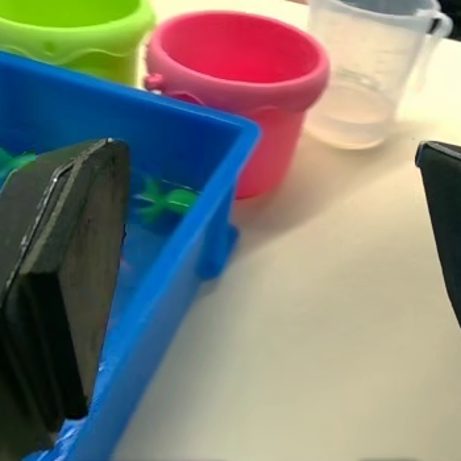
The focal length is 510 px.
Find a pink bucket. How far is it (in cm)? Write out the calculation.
Pixel: (253, 66)
Endpoints: (190, 14), (297, 143)
Apparent size = sqrt((297 - 190)^2 + (143 - 14)^2) = 168 px
Physical size: about 11.7 cm
Depth = focal length * physical size / apparent size = 510 * 11.7 / 168 = 35.5 cm
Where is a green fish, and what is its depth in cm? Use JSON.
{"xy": [177, 200], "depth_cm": 30.6}
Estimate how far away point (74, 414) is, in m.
0.068
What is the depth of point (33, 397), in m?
0.062
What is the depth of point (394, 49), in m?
0.367
